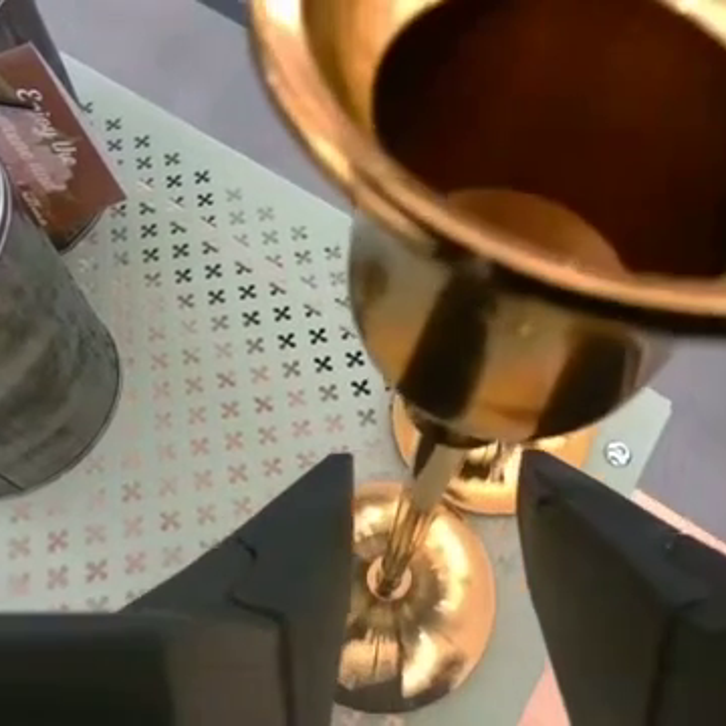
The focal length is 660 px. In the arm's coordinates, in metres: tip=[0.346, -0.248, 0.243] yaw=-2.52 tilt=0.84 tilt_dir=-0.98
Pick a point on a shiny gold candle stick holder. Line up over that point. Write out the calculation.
Shiny gold candle stick holder: at (606, 182)
Where the gripper would land: (441, 479)
Offset right in the picture ≈ 0.020 m
Offset up in the picture ≈ 0.030 m
Picture right, in the arm's axes = (cos(yaw), sin(yaw)) = (cos(-2.52), sin(-2.52)) = (-0.813, -0.582)
Picture up, in the arm's axes = (-sin(yaw), cos(yaw)) = (0.582, -0.813)
Move = offset right · picture right + offset up · picture up = 0.020 · (-0.813, -0.582) + 0.030 · (0.582, -0.813) = (0.001, -0.036) m
Target = tip + move = (0.346, -0.248) + (0.001, -0.036) = (0.347, -0.284) m
Length of the move = √(0.001² + (-0.036)²) = 0.036 m
Lined up before moving (within 0.02 m)? 0.036 ≥ 0.02, so no
